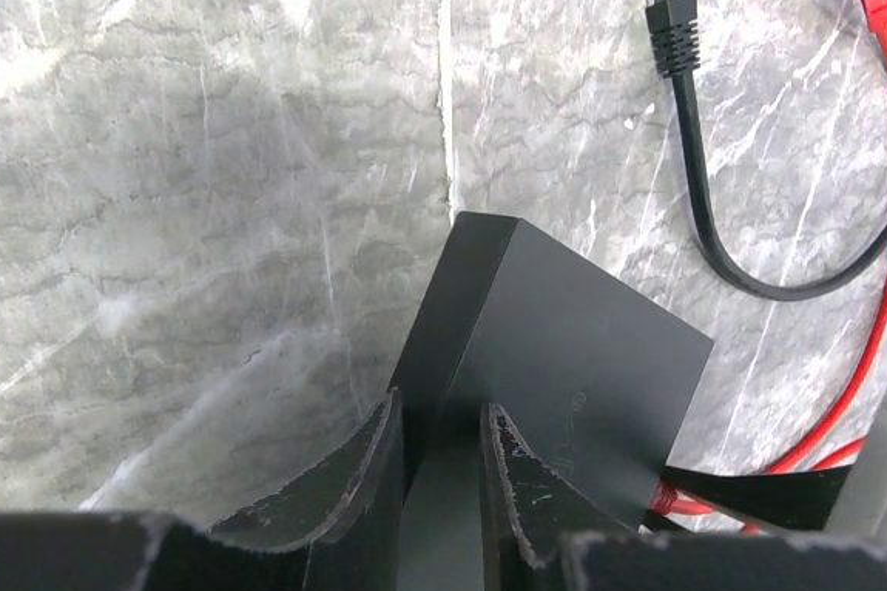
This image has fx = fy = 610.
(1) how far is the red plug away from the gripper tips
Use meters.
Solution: 0.256 meters
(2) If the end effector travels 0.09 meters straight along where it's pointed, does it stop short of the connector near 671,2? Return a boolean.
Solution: true
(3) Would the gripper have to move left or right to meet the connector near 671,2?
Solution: right
